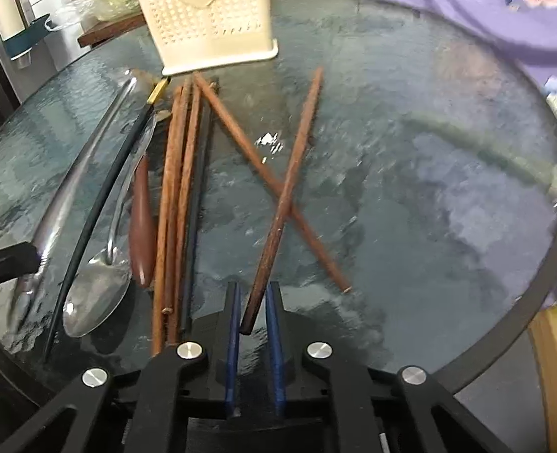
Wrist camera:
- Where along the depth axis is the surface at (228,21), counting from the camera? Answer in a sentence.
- In camera coordinates, the surface at (228,21) has a depth of 26.7 cm.
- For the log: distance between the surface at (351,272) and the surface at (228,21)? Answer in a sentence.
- The actual distance between the surface at (351,272) and the surface at (228,21) is close to 27.6 cm.
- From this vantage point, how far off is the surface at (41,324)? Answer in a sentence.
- The distance between the lens and the surface at (41,324) is 13.8 cm.
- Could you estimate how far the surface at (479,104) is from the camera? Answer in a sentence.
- The z-distance from the camera to the surface at (479,104) is 22.7 cm.
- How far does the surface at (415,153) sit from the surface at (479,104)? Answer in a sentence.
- distance from the surface at (479,104) to the surface at (415,153) is roughly 11.8 cm
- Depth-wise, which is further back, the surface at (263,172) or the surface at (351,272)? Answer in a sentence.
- Given the surface at (263,172) and the surface at (351,272), the farther one from the lens is the surface at (263,172).
